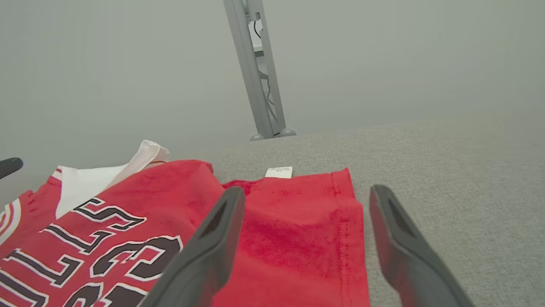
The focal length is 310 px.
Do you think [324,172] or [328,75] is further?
[328,75]

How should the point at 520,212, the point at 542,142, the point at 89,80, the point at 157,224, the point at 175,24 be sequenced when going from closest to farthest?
1. the point at 520,212
2. the point at 157,224
3. the point at 542,142
4. the point at 175,24
5. the point at 89,80

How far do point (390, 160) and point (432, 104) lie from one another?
1.475 feet

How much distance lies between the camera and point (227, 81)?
2.340 ft

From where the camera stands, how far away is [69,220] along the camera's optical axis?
278mm

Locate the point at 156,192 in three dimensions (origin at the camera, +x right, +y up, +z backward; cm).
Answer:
(-11.1, -3.8, -30.9)

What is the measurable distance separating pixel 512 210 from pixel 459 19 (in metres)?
0.518

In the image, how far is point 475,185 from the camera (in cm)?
25.0

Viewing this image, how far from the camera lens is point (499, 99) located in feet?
2.126

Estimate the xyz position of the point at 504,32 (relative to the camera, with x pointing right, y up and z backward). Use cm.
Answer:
(46.4, 24.4, -58.6)

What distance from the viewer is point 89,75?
0.740m

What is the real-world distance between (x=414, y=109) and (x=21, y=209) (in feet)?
2.297

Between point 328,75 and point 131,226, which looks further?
point 328,75

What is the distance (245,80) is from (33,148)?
0.596 meters

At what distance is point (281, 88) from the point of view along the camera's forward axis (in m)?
0.715

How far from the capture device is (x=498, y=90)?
640 mm

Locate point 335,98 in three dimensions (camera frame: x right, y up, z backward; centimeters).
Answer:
(14.3, 12.5, -70.5)

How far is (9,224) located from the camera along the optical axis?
0.322 meters

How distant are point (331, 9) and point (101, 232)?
55.7cm

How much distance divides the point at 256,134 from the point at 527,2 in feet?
2.036

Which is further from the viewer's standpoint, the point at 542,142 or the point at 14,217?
the point at 14,217

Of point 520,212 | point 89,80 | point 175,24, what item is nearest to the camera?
point 520,212

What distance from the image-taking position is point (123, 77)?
2.408 ft
